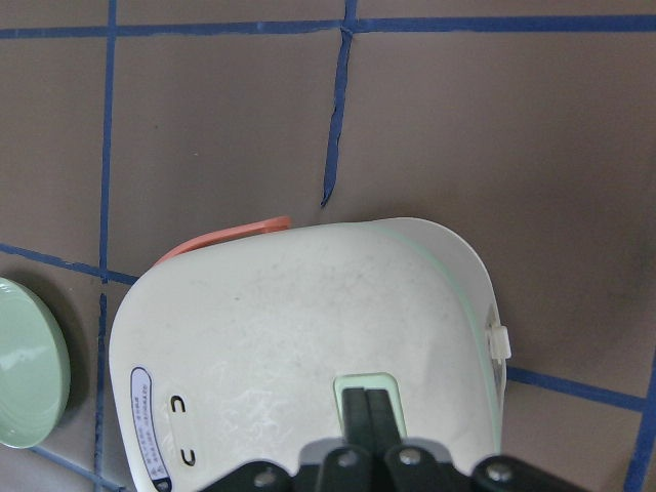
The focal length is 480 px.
Q1. What's the 3D distance the point at <212, 332> to the point at <215, 339>?
A1. 0.3 cm

Q2. In this picture, how far from the camera is the point at <264, 94>?
a) 40.1 cm
b) 21.0 cm
c) 11.0 cm
d) 76.5 cm
A2. a

Q3. For this photo, is the point at <460, 175> or the point at <115, 170> closer to the camera?
a) the point at <460, 175>
b) the point at <115, 170>
A3. a

Q4. Can you measure the point at <460, 175> to the point at <322, 159>?
a) 11.0 cm
b) 2.4 cm
c) 23.5 cm
d) 5.2 cm
A4. a

